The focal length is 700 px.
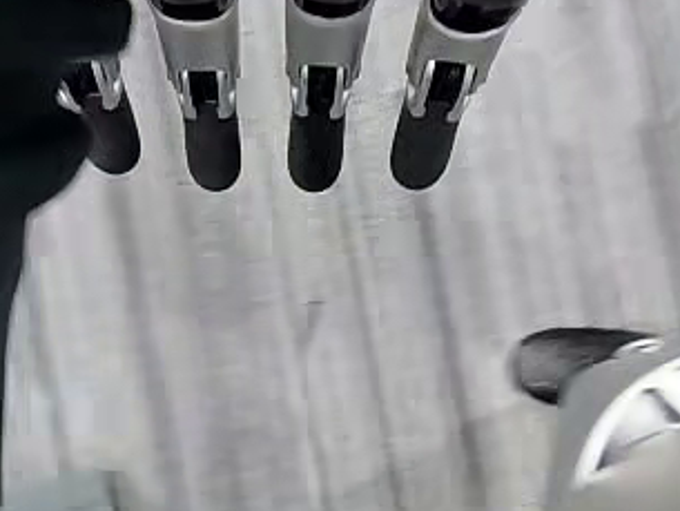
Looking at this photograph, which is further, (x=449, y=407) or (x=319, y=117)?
(x=449, y=407)

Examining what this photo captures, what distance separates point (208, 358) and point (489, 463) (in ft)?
0.853

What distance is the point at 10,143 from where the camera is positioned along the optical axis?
5.4cm

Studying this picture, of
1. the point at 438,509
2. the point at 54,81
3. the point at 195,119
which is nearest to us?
the point at 54,81

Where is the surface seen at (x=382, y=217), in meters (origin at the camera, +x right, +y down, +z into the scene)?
(0.035, -0.030, 0.620)

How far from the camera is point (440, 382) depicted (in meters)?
0.581

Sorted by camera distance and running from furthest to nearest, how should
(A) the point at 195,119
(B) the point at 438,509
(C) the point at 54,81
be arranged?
(B) the point at 438,509 > (A) the point at 195,119 > (C) the point at 54,81

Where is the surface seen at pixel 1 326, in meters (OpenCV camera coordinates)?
(-0.030, 0.006, 0.060)

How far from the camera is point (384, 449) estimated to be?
0.576 m

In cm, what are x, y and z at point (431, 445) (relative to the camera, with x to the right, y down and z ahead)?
(7.6, 15.6, 57.0)

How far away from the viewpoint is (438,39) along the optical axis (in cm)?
14.1

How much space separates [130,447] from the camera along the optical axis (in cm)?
61.7

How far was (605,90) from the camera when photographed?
617 millimetres

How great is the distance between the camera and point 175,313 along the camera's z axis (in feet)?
2.083

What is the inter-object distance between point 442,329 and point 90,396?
33.3cm

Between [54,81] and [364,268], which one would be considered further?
[364,268]

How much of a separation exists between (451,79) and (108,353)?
22.00 inches

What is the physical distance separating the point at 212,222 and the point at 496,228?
24.6 centimetres

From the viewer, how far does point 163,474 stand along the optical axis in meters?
0.605

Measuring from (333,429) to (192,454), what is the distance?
0.132 meters

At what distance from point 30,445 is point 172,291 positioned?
0.694 feet

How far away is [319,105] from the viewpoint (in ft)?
0.574
